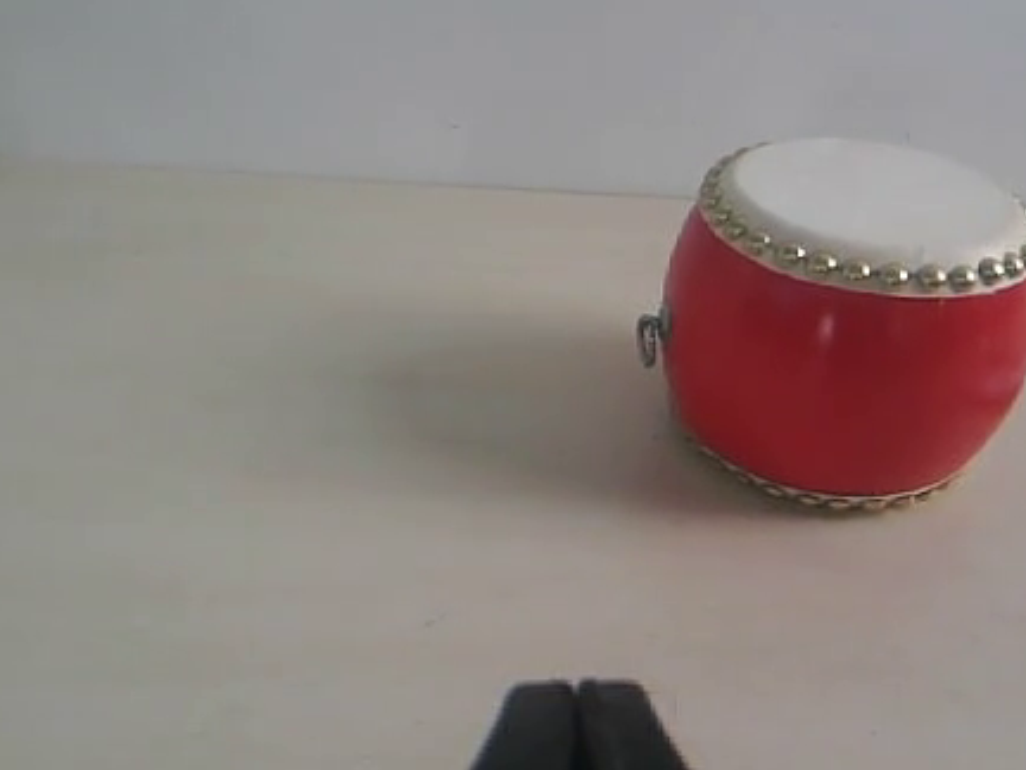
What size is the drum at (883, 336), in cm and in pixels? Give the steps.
True span ≈ 13.4 cm
Endpoints: (676, 244), (1016, 396)
Span in pixels = √((1016 - 676)² + (396 - 244)²) = 372 px
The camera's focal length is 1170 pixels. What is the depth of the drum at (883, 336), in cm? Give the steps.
Distance = focal length · true span / span in pixels = 1170 · 13.4 / 372 = 42.1 cm
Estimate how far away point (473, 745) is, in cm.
33.6
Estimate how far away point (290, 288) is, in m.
0.551
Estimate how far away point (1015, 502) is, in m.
0.452
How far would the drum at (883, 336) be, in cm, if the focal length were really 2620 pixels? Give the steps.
Distance = focal length · true span / span in pixels = 2620 · 13.4 / 372 = 94.4 cm
